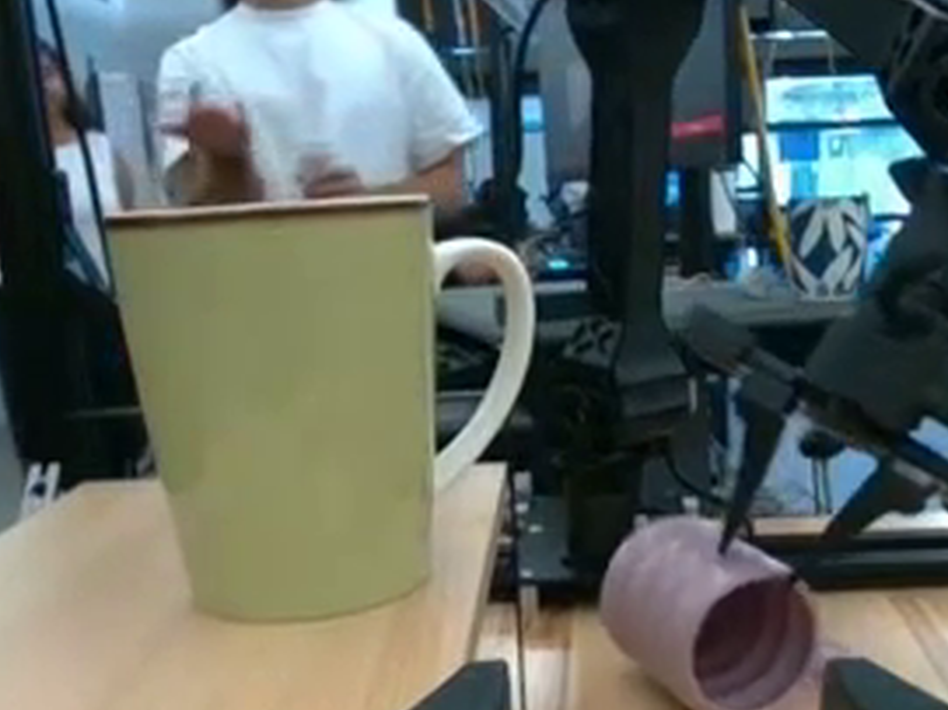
narrower than 20 centimetres, the lavender mug located at (708, 610)? Reply YES or NO.
YES.
Which is more close to camera, the handle located at (515, 358) or the lavender mug located at (708, 610)? Reply in plain English.
Of the handle located at (515, 358) and the lavender mug located at (708, 610), the shallower in depth is the handle.
